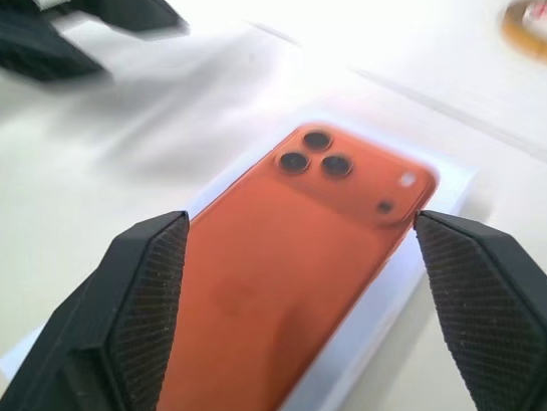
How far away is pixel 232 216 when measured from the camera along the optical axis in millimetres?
182

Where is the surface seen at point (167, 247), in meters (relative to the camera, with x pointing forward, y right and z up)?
(0.085, -0.023, -0.009)

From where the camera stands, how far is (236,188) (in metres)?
0.195

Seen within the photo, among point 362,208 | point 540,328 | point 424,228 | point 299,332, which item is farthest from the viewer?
point 362,208

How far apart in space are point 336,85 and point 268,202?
147 millimetres

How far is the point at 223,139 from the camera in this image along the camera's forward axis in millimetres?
257

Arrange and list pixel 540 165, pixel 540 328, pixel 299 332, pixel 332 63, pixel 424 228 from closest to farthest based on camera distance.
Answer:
1. pixel 540 328
2. pixel 424 228
3. pixel 299 332
4. pixel 540 165
5. pixel 332 63

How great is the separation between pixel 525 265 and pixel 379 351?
0.316 ft

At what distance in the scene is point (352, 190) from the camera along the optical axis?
0.189 m

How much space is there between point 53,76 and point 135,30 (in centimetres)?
8.1

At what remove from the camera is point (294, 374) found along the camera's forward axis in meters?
0.128

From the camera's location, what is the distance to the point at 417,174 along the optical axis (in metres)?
0.195

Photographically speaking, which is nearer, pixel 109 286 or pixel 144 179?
pixel 109 286

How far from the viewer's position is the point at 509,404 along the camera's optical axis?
6.7cm

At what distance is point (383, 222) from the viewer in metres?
0.176

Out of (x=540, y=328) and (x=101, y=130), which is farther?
(x=101, y=130)

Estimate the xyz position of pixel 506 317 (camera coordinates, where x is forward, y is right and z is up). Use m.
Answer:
(0.068, 0.040, -0.019)

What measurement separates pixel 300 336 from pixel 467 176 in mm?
132

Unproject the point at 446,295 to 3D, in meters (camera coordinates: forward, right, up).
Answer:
(0.089, 0.039, -0.020)

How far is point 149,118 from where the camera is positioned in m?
0.275

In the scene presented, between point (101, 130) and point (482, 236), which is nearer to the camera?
point (482, 236)

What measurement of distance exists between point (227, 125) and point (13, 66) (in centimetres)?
12.8

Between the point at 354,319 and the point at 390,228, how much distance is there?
0.048 m
